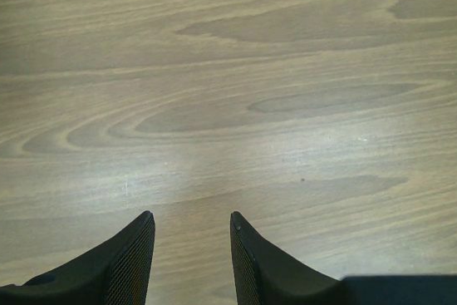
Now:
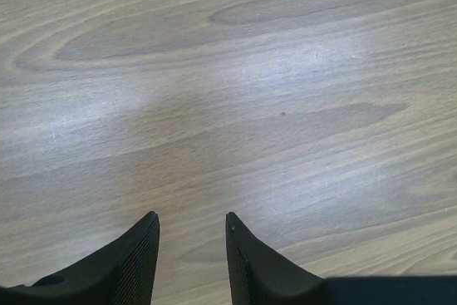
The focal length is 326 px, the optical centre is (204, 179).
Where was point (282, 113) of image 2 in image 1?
[302, 179]
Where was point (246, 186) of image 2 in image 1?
[271, 236]
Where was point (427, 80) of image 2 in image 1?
[423, 160]
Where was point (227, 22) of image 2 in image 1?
[261, 110]
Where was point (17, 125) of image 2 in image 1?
[102, 175]
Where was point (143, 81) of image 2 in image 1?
[196, 149]
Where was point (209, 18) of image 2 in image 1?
[248, 107]
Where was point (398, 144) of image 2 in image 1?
[401, 210]
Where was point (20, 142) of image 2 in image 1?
[101, 187]
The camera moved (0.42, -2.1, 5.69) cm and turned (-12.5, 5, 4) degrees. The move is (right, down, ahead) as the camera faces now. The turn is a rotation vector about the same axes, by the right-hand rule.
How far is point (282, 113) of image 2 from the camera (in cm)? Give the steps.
In image 1: (302, 179)
Lens distortion: small
Without the rotation = (302, 179) rotated by (12.5, -5, -4) degrees = (271, 102)
Shift in x = 271 - 282 = -11 px
Pixels from centre = 271 - 204 = 67 px
Depth = (focal length × move right - pixels from centre × move ahead) / shift = (326 × 0.42 - 67 × 5.69) / (-11) = (136.92 - 381.23) / (-11) = -244.31 / (-11) = 22.2 cm
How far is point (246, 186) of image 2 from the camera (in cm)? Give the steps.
In image 1: (271, 236)
Lens distortion: small
Without the rotation = (271, 236) rotated by (12.5, -5, -4) degrees = (242, 160)
Shift in y = 160 - 186 = -26 px
Pixels from centre = 160 - 179 = -19 px
Depth = (focal length × move down - pixels from centre × move ahead) / shift = (326 × (-2.1) - (-19) × 5.69) / (-26) = (-684.6 - (-108.11)) / (-26) = -576.49 / (-26) = 22.2 cm
